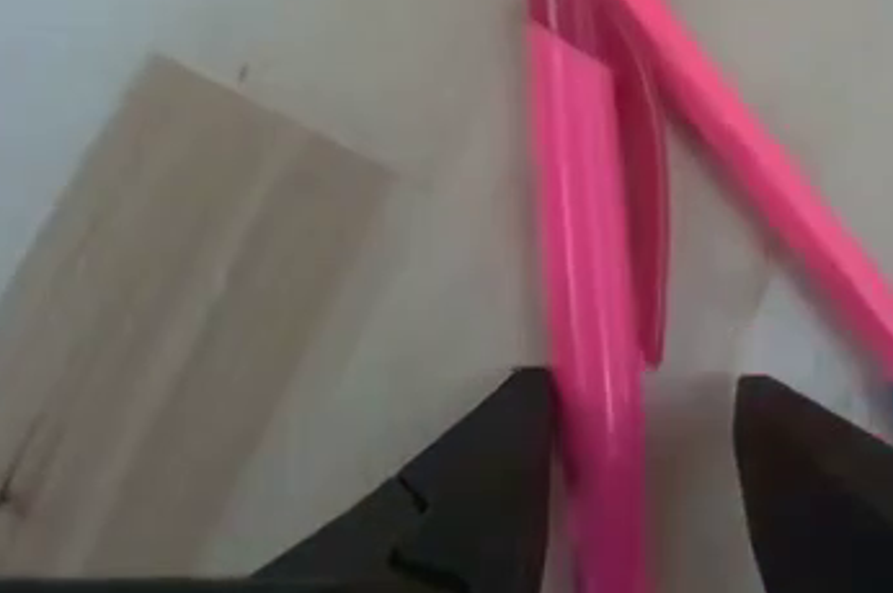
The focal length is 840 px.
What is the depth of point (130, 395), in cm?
10.0
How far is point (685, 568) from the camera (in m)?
0.100
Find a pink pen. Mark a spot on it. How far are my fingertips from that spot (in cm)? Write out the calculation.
Where the fingertips would meet: at (646, 409), depth ~ 10.9 cm
Pink pen: at (605, 336), depth ~ 9.6 cm
Forward = object depth - fingertip depth = 9.6 - 10.9 = -1.3 cm
Right of the fingertips ~ -0.6 cm
Down from the fingertips ~ -1.0 cm
Distance = sqrt(forward**2 + right**2 + down**2) = sqrt((-1.3)**2 + (-0.6)**2 + (-1.0)**2) = 1.7 cm
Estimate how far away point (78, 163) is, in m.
0.102
